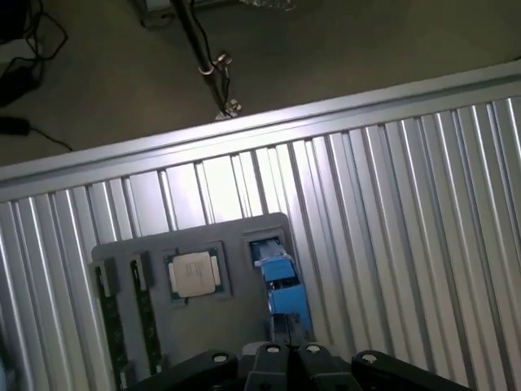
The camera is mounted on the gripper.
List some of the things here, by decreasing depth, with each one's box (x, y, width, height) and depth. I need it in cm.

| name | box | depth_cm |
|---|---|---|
| metal pole | [171, 0, 56, 114] | 50.3 |
| gray plastic tray | [90, 213, 203, 167] | 32.3 |
| green RAM module | [95, 267, 33, 123] | 31.0 |
| green RAM module | [130, 260, 33, 115] | 30.8 |

